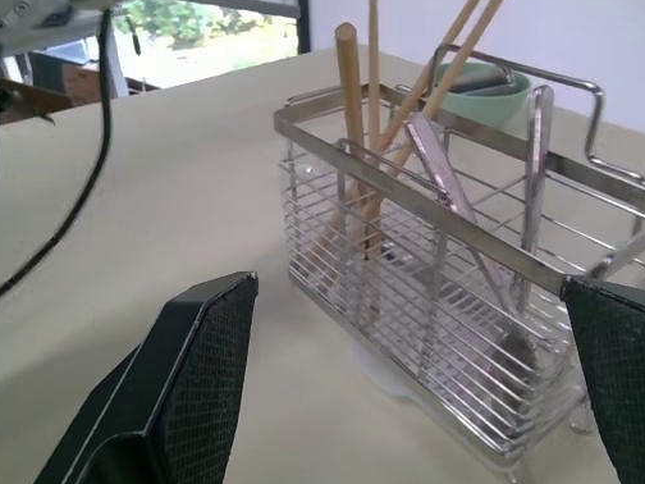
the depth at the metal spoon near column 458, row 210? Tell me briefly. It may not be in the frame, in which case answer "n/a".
That's 8.2 in.

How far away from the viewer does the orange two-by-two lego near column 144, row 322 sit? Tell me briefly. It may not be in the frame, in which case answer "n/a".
n/a

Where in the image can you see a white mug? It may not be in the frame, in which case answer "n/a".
n/a

